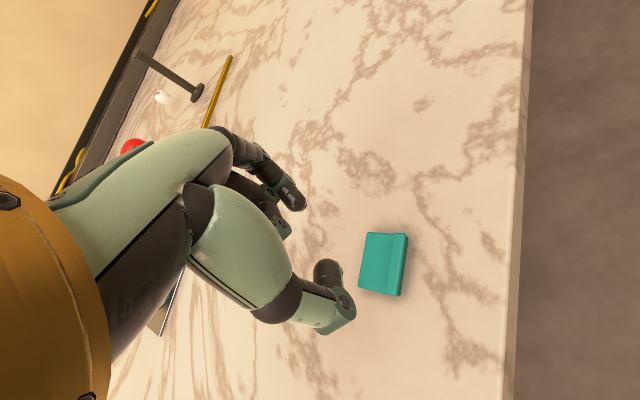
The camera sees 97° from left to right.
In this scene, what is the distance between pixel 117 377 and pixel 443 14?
0.566 meters

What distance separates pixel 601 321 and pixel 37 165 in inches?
71.95

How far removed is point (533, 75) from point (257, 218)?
1.148 meters

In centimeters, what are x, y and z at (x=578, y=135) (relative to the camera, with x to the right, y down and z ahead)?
(70.2, -17.5, 77.5)

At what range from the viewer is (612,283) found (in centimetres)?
64.0

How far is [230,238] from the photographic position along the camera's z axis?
0.075 m

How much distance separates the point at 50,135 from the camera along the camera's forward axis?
1.134 metres

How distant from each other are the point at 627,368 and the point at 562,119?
62.1 cm

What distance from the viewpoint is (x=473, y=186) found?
17.9cm

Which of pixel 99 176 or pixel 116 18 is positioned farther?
pixel 116 18

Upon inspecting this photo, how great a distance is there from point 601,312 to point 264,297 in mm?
875

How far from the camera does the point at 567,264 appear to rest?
699 mm

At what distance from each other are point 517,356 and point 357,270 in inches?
29.33

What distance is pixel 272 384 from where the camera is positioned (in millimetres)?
223

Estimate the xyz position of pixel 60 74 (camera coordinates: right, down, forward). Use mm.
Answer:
(-1051, -508, 1156)

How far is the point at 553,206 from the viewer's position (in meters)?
0.756

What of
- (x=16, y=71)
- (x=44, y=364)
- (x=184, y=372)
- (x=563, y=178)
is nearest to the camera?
(x=44, y=364)

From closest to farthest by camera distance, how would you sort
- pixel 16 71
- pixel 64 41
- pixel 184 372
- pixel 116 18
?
pixel 184 372, pixel 16 71, pixel 64 41, pixel 116 18

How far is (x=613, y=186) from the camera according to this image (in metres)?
0.695

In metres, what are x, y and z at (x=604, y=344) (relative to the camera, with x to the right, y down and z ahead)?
(0.614, 0.312, 0.616)

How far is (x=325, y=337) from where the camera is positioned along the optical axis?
208 millimetres

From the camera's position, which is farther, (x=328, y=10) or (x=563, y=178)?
(x=563, y=178)

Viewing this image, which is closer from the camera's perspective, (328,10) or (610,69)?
(328,10)
